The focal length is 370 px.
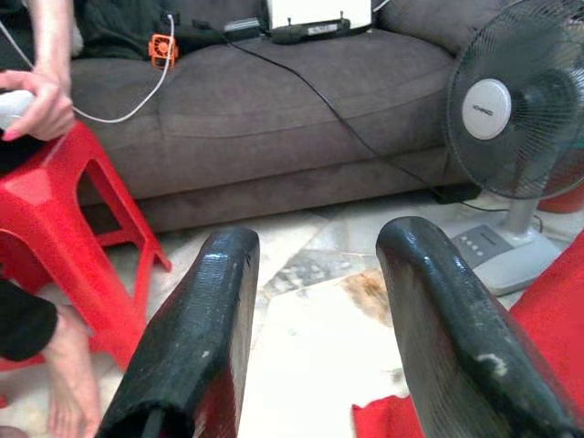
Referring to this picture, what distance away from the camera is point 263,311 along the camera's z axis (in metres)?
0.816

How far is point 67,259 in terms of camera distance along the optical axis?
559 mm

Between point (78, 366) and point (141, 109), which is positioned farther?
point (141, 109)

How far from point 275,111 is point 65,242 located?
464mm

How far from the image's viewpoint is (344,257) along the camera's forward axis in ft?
3.037

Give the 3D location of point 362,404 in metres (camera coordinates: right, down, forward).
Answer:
(0.120, 0.326, 0.641)

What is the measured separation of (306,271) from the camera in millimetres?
899

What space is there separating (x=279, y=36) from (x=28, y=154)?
0.601 metres

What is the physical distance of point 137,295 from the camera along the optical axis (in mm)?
720

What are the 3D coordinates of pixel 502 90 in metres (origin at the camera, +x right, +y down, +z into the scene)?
(0.339, -0.207, 0.596)

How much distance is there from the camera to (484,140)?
64.9 centimetres

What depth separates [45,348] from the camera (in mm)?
564

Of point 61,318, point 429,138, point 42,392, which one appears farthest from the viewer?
point 429,138

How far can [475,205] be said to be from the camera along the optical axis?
1.043 metres

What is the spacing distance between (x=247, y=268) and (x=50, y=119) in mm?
538

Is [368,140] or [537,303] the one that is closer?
[537,303]

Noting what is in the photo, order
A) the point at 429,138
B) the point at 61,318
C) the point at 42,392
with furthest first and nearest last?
1. the point at 429,138
2. the point at 42,392
3. the point at 61,318

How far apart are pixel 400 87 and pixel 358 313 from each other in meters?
0.500

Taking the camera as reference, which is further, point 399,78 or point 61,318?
point 399,78

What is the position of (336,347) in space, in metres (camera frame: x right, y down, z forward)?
(0.084, 0.258, 0.735)

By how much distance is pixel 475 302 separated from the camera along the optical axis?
0.063m

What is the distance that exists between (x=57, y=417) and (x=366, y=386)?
522mm

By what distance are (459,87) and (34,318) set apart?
80.7 centimetres
